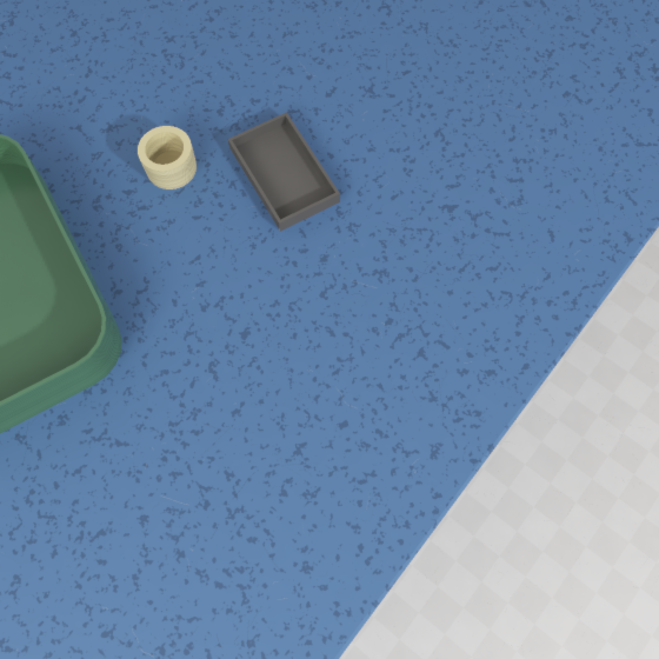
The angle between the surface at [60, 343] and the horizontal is 0 degrees.
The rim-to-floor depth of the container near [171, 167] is 1.9cm.
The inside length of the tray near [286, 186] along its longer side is 6.6cm.
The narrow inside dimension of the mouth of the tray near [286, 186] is 3.8cm.
